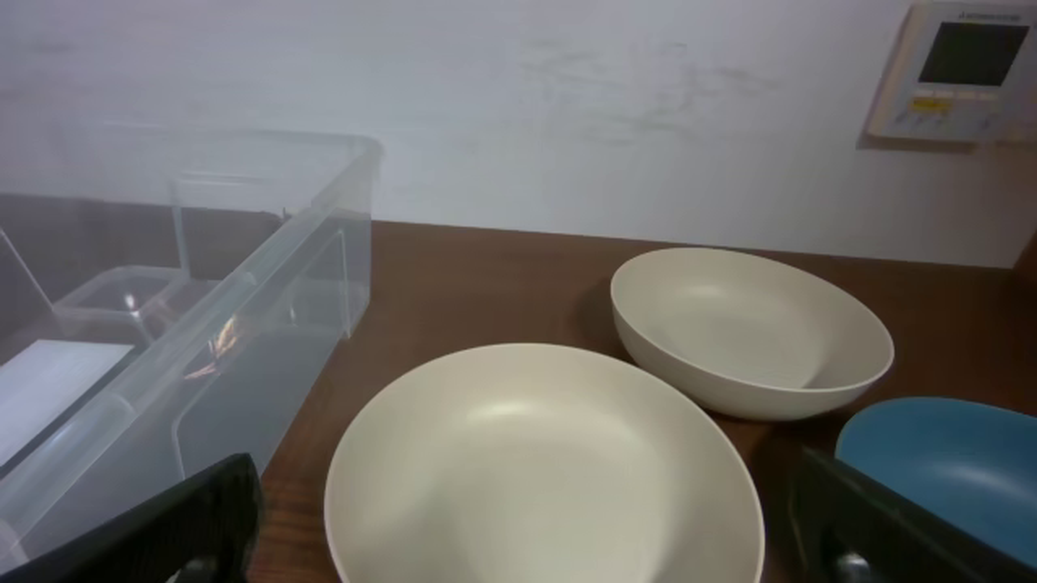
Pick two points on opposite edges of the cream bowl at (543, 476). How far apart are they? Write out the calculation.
True span ~ 20.2 cm
Opposite edges: (331, 463), (742, 463)
Apparent span = 742 - 331 = 411 px
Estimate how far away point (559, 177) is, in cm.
59.3
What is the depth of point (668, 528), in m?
0.277
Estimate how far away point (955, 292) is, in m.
0.547
